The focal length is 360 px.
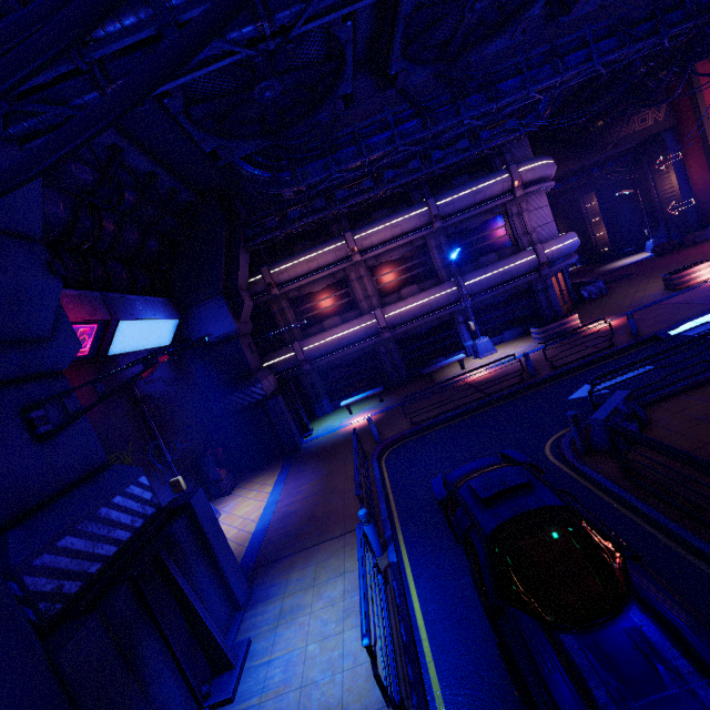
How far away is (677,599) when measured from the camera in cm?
386

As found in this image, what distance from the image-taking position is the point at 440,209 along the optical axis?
64.8 ft

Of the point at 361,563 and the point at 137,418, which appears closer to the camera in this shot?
the point at 361,563

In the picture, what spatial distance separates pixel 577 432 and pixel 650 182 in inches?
1370

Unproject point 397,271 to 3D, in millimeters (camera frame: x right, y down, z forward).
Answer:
(2566, -5032, 21328)

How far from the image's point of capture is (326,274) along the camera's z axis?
2059 cm

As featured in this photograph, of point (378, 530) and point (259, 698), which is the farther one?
point (378, 530)

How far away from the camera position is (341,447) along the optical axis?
49.7 ft

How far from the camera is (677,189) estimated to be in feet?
94.7

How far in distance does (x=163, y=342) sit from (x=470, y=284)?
16.2 m

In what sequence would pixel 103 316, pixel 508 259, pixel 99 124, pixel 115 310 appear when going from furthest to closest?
pixel 508 259 → pixel 115 310 → pixel 103 316 → pixel 99 124

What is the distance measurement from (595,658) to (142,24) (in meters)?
9.05

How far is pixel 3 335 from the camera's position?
5.49 metres

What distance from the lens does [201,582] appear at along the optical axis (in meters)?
7.00

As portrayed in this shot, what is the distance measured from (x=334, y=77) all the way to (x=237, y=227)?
836cm

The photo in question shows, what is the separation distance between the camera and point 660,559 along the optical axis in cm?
552

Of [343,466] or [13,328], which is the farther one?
[343,466]

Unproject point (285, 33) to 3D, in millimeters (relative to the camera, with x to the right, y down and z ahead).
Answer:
(-1082, -5011, 5539)

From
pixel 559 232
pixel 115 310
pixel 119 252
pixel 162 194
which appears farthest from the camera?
pixel 559 232

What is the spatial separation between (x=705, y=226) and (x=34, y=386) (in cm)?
4232

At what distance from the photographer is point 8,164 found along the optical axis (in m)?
1.90

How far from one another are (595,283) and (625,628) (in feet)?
82.5

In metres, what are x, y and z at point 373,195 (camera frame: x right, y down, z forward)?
(0.92, -7.96, 17.75)
